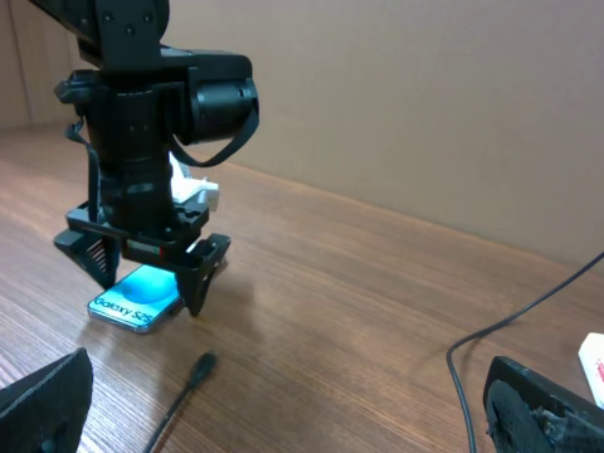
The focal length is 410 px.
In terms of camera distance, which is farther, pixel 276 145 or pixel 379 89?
pixel 276 145

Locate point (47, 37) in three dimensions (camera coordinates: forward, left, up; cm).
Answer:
(86.2, 55.6, 41.3)

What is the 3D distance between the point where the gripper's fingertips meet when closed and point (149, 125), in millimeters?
231

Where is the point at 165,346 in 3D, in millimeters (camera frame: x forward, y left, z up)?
(340, 115, -101)

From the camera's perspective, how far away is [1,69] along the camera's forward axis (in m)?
0.807

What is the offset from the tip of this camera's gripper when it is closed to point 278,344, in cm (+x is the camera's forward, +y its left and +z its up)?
(26.3, 1.7, -6.9)

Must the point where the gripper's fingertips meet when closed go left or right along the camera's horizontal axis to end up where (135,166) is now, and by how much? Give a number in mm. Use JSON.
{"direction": "left", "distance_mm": 115}

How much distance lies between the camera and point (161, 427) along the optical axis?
27.3 cm

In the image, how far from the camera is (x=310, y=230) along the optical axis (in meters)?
0.559

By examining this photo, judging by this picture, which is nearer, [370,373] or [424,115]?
[370,373]

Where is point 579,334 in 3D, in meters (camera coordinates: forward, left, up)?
(0.414, -0.277, -0.108)

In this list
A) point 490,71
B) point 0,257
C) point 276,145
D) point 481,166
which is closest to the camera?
point 0,257

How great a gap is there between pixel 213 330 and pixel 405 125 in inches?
15.91

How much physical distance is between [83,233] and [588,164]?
563 millimetres

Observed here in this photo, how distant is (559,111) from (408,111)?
0.183m

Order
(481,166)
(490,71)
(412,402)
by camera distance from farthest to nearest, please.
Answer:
(481,166) > (490,71) > (412,402)

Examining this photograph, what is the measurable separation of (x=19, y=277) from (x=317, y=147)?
45.6cm

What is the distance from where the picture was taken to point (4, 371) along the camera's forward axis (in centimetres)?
29.8

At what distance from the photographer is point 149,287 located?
1.293ft

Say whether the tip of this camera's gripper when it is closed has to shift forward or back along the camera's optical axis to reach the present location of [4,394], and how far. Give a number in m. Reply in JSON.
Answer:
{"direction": "back", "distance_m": 0.026}

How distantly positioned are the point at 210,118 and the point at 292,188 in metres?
0.401

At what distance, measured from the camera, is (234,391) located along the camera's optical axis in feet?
1.007

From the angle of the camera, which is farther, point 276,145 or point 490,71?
point 276,145

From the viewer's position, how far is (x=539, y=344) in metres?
0.393

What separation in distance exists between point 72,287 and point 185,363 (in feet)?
0.522

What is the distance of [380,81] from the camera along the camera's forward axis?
1.933 feet

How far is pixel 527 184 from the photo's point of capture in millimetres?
542
